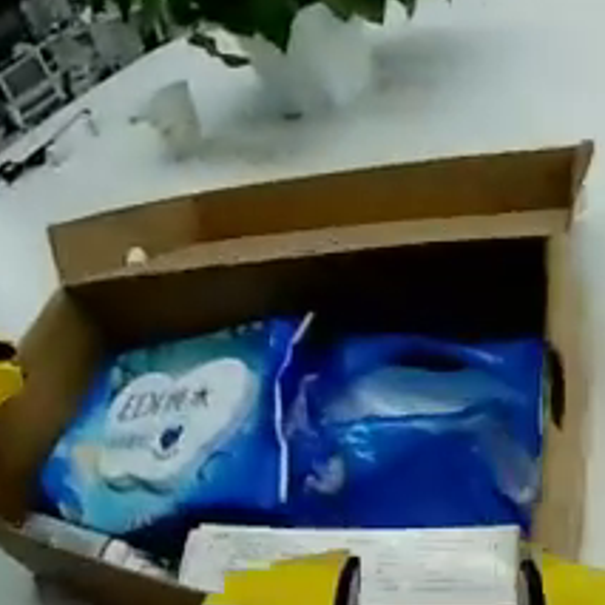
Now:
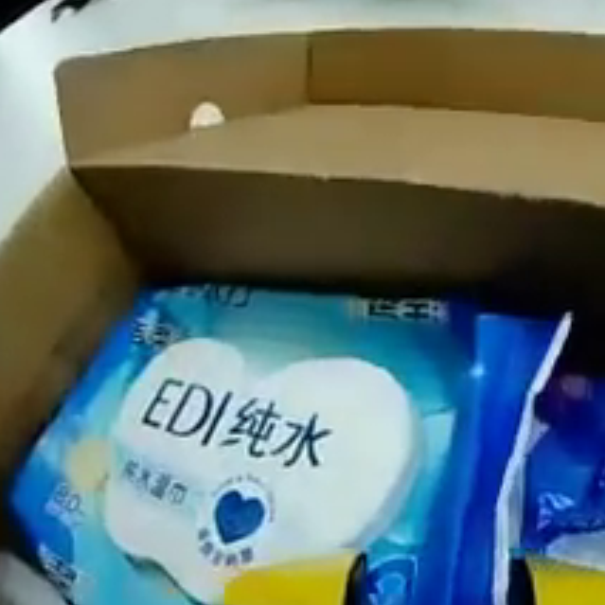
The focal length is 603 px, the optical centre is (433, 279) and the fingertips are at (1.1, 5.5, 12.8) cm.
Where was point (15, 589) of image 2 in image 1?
[45, 527]
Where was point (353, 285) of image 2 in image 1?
[222, 324]
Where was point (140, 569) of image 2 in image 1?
[119, 490]
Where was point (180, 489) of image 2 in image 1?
[141, 439]
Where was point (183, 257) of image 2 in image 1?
[132, 330]
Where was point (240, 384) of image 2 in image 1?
[169, 386]
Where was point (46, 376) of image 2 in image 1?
[56, 415]
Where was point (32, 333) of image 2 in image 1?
[48, 392]
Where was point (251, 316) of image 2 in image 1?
[171, 355]
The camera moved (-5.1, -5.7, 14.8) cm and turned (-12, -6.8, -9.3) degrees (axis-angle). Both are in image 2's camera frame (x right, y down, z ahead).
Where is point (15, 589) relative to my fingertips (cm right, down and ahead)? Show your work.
Same point in image 1: (45, 527)
Lens distortion: too large to triangulate
Depth by eye ~ 13.9 cm
Right of the camera ~ -13.3 cm
Down from the camera ~ 9.9 cm
Offset = (right, down, depth) - fingertips = (-13.3, 9.9, 13.9) - (1.1, 5.5, 12.8) = (-14.4, 4.4, 1.1) cm
Between the fingers? no
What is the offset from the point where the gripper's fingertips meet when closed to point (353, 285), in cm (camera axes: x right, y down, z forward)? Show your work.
Same point in image 1: (222, 324)
Lens distortion: small
With the camera's turn undone = (222, 324) rotated by (12, 6.8, 9.3) degrees = (303, 170)
Shift in y = 170 - 285 = -115 px
Pixels from centre = 170 - 279 = -109 px
Depth = (focal length * move down - pixels from centre * move ahead) / shift = (603 * (-5.7) - (-109) * 14.8) / (-115) = (-3437.1 - (-1613.2)) / (-115) = -1823.9 / (-115) = 15.9 cm
Right of the camera = (x - centre x) * depth / focal length = (353 - 433) * 15.9 / 603 = -2.1 cm
Down from the camera = (y - centre y) * depth / focal length = (285 - 279) * 15.9 / 603 = 0.2 cm
Offset = (right, down, depth) - fingertips = (-2.1, 0.2, 15.9) - (1.1, 5.5, 12.8) = (-3.2, -5.3, 3.1) cm
Between the fingers? no
